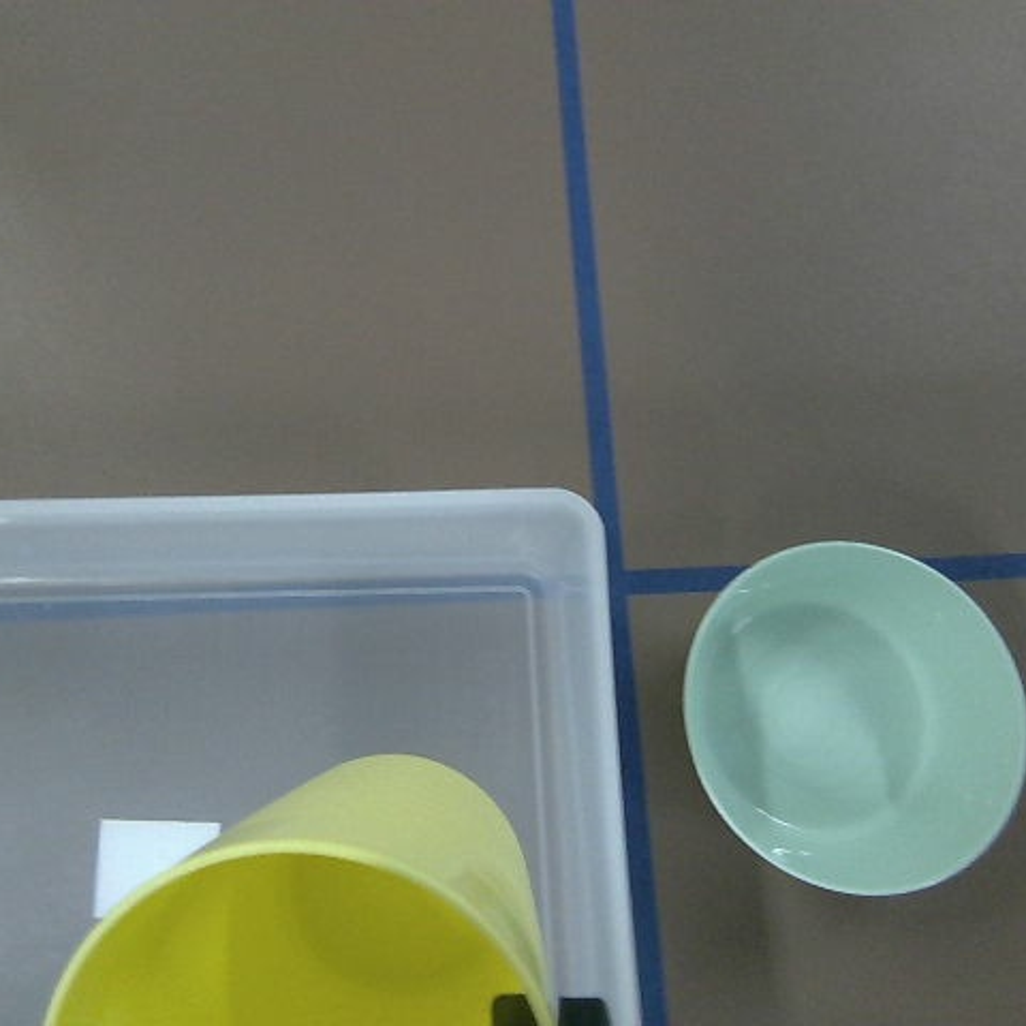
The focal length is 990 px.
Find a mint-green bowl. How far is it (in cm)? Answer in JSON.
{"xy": [856, 714], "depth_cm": 36.7}
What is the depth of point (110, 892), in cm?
36.1
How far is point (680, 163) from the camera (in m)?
0.405
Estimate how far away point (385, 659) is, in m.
0.373
